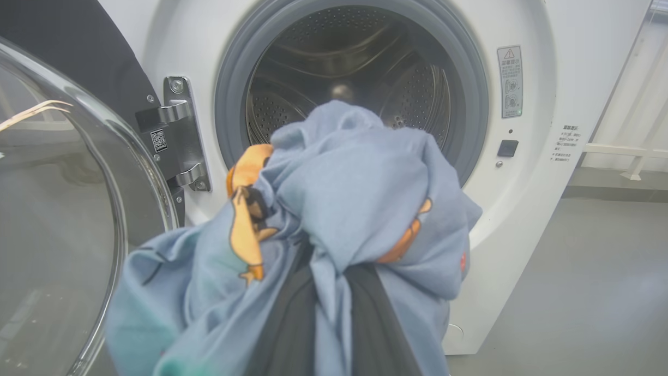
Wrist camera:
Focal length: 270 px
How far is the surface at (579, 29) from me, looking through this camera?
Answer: That's 245 millimeters.
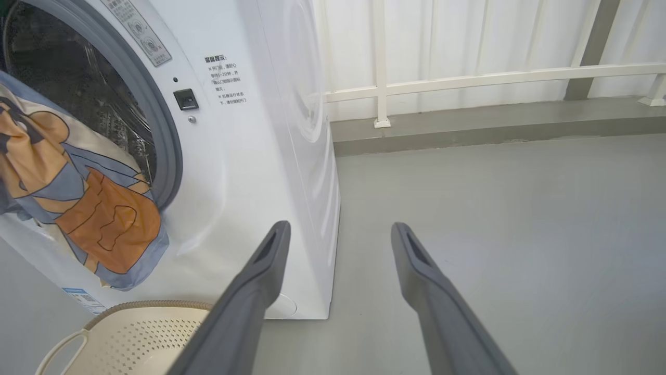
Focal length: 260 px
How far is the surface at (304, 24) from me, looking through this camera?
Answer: That's 415 millimeters.
